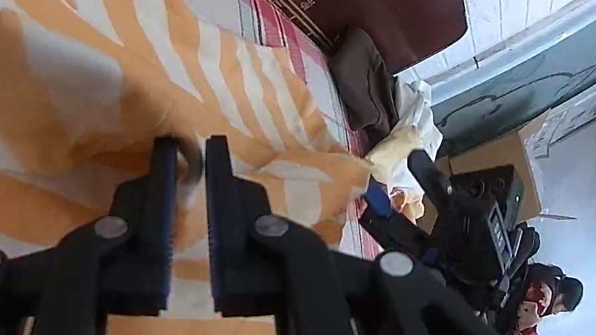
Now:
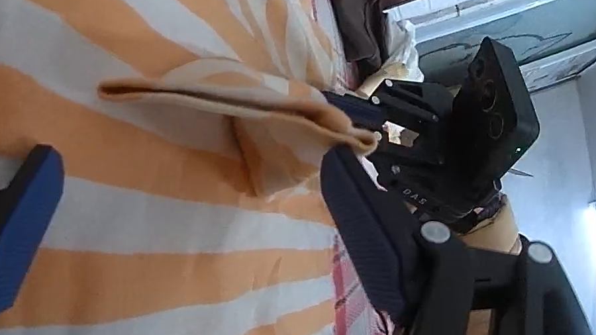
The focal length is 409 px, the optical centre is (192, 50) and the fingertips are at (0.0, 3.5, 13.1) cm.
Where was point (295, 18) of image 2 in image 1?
[251, 78]
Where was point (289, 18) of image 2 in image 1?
[245, 80]
